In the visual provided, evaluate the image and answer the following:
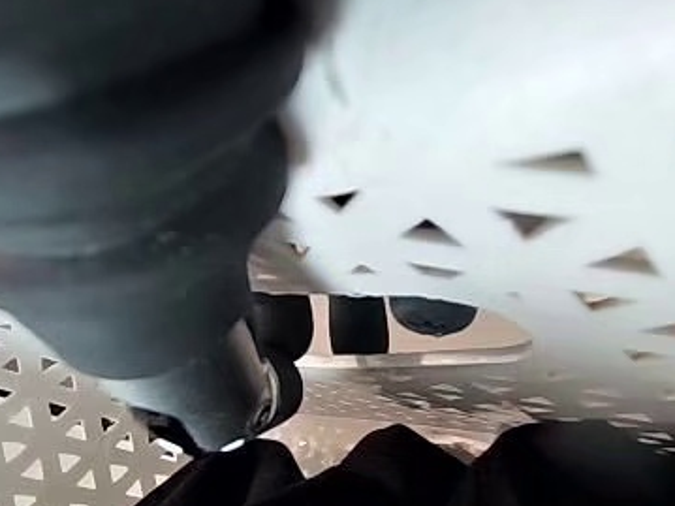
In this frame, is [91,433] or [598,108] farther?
[91,433]

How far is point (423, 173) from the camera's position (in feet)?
0.204

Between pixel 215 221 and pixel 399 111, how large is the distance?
22 millimetres

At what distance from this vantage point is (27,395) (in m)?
0.229

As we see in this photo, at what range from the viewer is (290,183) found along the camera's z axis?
0.071 m

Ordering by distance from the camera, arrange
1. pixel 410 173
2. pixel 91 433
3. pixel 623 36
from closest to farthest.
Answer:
pixel 623 36 → pixel 410 173 → pixel 91 433

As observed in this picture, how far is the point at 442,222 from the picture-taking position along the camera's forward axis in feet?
0.230

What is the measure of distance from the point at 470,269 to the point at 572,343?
27 mm

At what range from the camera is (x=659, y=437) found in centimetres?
12.4

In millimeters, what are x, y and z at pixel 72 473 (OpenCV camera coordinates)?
(-95, 80, 222)

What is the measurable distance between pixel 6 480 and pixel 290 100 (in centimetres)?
20.0

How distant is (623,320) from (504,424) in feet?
0.315

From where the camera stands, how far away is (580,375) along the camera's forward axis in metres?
0.105

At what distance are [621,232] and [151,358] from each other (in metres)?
0.057

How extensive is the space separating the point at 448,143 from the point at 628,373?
6.6 centimetres

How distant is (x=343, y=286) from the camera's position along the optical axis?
96 mm

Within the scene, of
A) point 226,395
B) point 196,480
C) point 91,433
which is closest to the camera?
point 226,395

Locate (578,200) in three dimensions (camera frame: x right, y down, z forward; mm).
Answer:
(25, -6, 58)

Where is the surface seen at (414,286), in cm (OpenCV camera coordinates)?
(1.2, 0.5, 8.8)

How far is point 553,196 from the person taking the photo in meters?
0.058

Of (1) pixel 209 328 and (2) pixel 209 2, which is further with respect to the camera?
(1) pixel 209 328

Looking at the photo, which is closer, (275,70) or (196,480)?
(275,70)

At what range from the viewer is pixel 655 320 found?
75 millimetres
